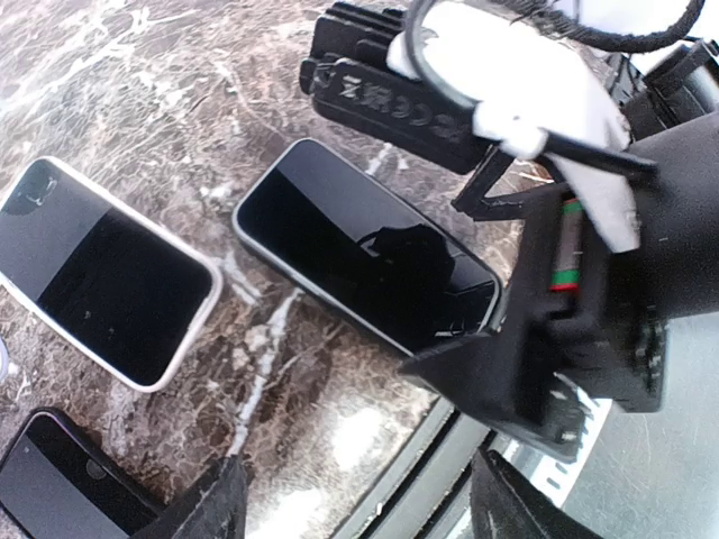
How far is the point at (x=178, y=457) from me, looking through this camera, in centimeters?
16.6 cm
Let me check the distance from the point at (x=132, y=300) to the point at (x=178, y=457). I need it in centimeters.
8.2 cm
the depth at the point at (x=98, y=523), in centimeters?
13.7 cm
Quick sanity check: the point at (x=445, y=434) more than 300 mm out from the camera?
no
